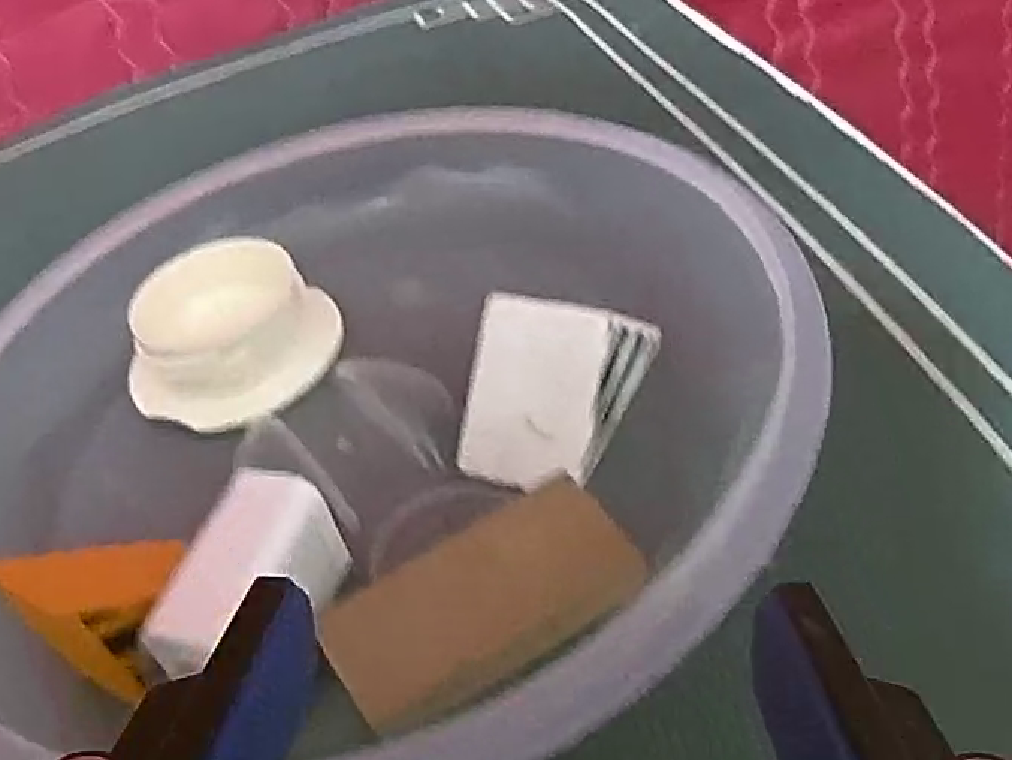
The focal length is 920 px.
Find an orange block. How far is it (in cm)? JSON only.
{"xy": [88, 600], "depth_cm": 15.6}
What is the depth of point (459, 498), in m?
0.204
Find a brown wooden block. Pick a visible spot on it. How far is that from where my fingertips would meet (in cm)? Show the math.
Where the fingertips would meet: pixel (537, 608), depth ≈ 12.9 cm
Brown wooden block: pixel (544, 567), depth ≈ 16.9 cm
Ahead = object depth - fingertip depth = 16.9 - 12.9 = 4.0 cm
Right of the fingertips ≈ 0.2 cm
Down from the fingertips ≈ 0.3 cm
Total distance = √(ahead² + right² + down²) = √(4.0² + 0.2² + 0.3²) = 4.0 cm
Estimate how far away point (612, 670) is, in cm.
13.0
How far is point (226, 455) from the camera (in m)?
0.232
